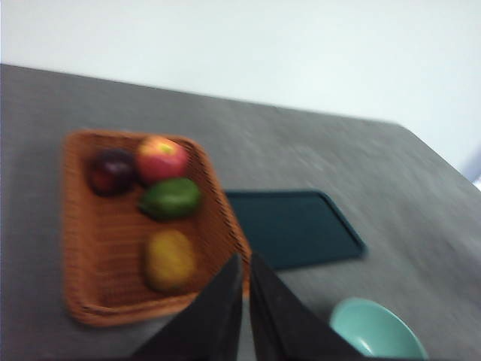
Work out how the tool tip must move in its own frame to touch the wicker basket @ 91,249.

It's 17.6 cm left, 13.7 cm down and 23.1 cm forward in the gripper's frame.

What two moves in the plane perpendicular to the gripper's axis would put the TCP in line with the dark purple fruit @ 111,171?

Go 17.3 cm left and 7.1 cm down.

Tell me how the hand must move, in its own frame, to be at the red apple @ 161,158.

Using the gripper's own axes, the move from the fingertips to the red apple @ 161,158 is 11.6 cm left, 6.3 cm down and 34.3 cm forward.

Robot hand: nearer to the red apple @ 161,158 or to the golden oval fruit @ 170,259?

It's the golden oval fruit.

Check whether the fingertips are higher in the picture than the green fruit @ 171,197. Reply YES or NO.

NO.

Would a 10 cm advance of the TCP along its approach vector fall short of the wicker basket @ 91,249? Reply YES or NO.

YES

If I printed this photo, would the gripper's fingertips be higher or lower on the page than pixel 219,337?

In the photo, the gripper's fingertips appear higher than pixel 219,337.

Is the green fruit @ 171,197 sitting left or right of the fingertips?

It's left for the green fruit @ 171,197.

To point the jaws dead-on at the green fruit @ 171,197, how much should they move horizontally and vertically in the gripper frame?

In the gripper's own frame, pointing the fingers straight at the green fruit @ 171,197 calls for a shift of 9.7 cm left and 10.3 cm down.

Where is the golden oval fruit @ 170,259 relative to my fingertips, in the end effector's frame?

Measured from the fingertips in gripper coordinates, the golden oval fruit @ 170,259 lies 8.2 cm left, 13.8 cm down and 21.1 cm forward.

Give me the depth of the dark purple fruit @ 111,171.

Looks like 43.8 cm.

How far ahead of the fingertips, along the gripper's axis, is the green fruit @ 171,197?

Around 30.1 cm forward.

